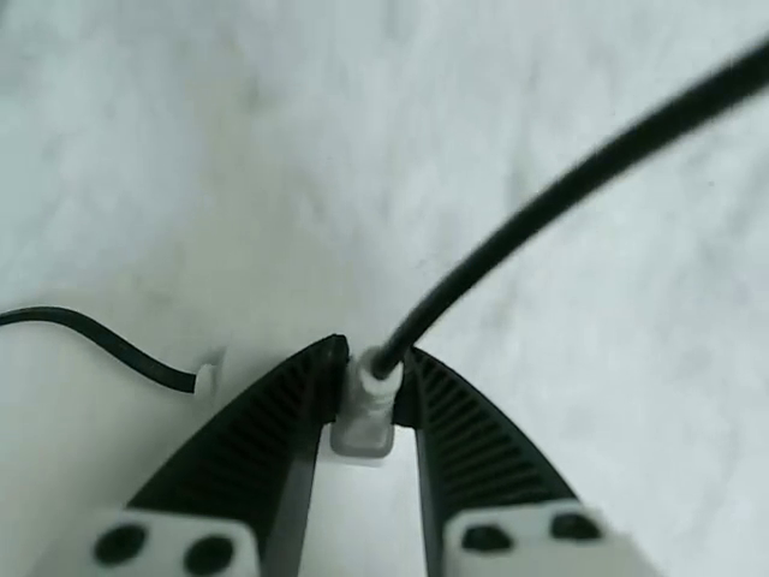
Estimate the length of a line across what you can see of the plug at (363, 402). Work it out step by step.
Real size: about 1.2 cm
Endpoints: (343, 399), (393, 407)
Size in pixels = sqrt((393 - 343)^2 + (407 - 399)^2) = 51 px
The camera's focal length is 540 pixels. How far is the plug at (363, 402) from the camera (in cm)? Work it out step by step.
Distance from the camera = focal length * real size / size in pixels = 540 * 1.2 / 51 = 12.7 cm
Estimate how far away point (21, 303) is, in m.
0.164
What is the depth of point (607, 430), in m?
0.143
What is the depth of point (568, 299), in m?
0.144
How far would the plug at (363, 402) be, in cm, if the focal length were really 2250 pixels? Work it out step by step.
Distance from the camera = focal length * real size / size in pixels = 2250 * 1.2 / 51 = 52.9 cm
